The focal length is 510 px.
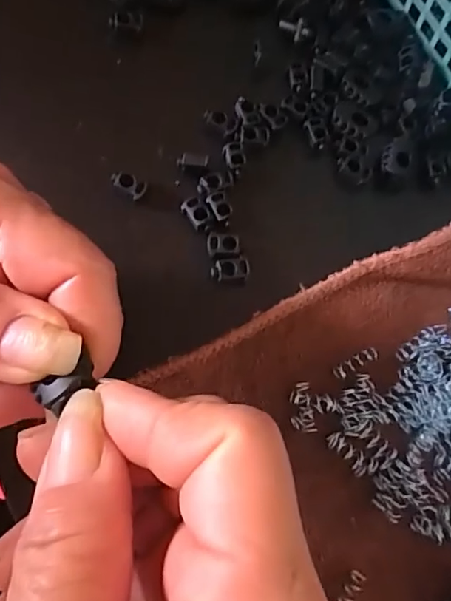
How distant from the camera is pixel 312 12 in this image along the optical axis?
0.779ft

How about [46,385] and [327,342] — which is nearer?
[46,385]

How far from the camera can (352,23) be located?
239 millimetres

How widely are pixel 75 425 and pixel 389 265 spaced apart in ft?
0.473

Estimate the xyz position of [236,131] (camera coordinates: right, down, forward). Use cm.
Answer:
(0.5, -7.5, 22.3)

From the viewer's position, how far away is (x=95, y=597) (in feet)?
0.329

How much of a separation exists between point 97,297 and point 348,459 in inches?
4.60

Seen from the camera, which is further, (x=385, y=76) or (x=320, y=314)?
(x=385, y=76)

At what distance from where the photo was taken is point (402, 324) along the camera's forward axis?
217 millimetres

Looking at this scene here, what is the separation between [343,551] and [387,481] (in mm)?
30

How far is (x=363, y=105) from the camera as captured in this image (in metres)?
0.232

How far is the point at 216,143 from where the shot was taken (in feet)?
0.728

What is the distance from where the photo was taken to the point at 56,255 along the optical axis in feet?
0.446

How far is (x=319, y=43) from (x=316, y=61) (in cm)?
1.2

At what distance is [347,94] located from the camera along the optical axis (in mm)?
233

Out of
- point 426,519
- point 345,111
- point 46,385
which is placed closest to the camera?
point 46,385

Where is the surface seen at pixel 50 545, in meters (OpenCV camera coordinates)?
(-0.035, 0.048, 0.104)

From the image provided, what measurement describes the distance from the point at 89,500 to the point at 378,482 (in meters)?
0.124

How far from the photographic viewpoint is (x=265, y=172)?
23.9 cm

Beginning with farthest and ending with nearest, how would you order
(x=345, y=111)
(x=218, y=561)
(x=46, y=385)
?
1. (x=345, y=111)
2. (x=46, y=385)
3. (x=218, y=561)

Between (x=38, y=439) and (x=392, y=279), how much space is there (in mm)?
153

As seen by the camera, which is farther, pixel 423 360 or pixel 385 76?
pixel 385 76

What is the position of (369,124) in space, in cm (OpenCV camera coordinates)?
(6.6, -8.1, 22.9)
